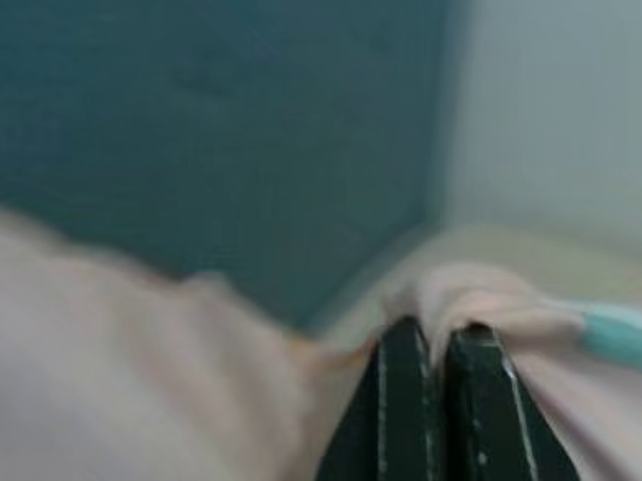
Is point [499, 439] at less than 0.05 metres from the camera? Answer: no
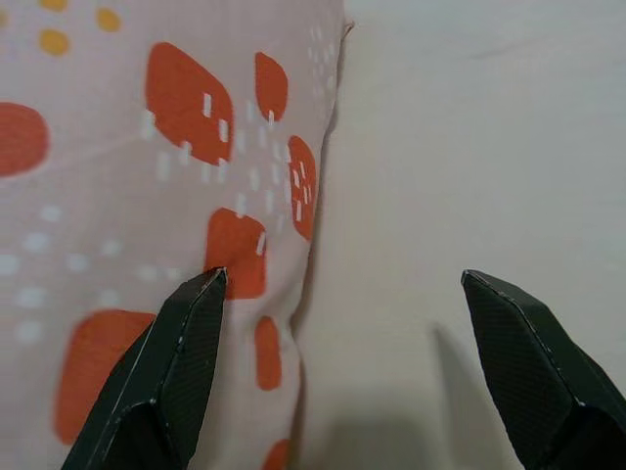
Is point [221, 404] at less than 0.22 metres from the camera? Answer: yes
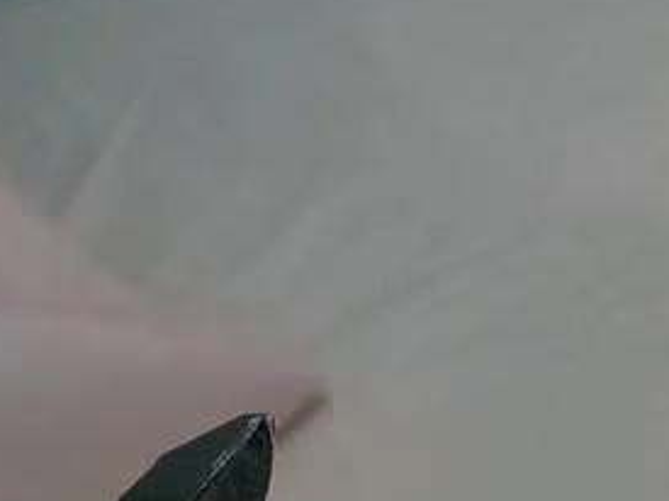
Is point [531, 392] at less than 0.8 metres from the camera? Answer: yes
